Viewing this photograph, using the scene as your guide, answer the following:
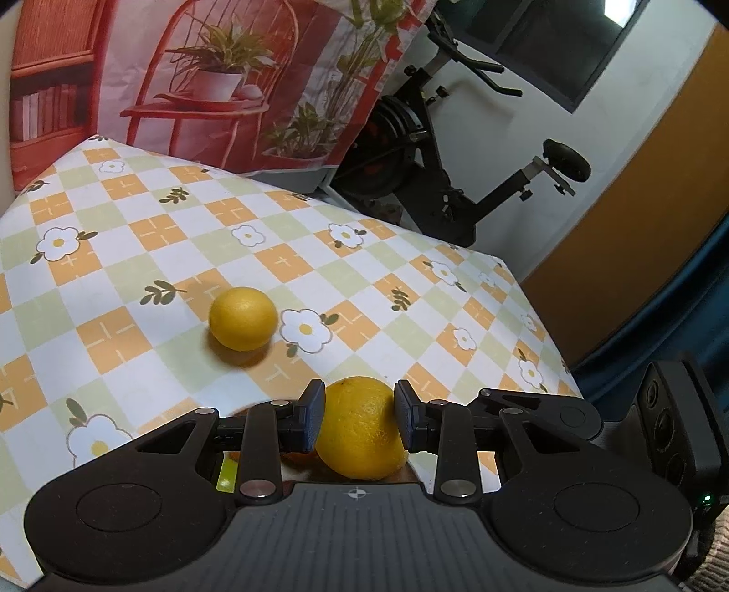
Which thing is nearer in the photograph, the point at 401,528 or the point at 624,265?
the point at 401,528

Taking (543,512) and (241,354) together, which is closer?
(543,512)

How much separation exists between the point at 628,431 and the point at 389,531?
17.6 cm

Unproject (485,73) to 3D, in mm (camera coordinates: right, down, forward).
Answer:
(574, -1054, 1188)

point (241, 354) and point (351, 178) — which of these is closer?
point (241, 354)

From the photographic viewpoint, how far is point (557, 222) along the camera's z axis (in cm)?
128.7

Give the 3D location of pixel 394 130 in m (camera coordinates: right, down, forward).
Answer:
(0.149, -0.727, 1.260)

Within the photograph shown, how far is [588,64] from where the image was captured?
0.963m

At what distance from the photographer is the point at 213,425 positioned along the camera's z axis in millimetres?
88

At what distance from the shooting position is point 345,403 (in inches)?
6.31

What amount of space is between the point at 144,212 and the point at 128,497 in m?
0.394

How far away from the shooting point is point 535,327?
595 millimetres

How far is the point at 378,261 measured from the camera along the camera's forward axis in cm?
49.4

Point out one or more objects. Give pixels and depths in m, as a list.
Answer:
- table (137, 237): 0.316 m
- exercise bike (433, 151): 1.244 m
- yellow lemon (360, 428): 0.153 m

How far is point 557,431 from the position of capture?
0.077 m

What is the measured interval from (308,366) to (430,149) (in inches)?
47.53

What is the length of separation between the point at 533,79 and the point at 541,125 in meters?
0.275

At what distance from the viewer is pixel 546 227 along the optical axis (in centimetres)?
132.3
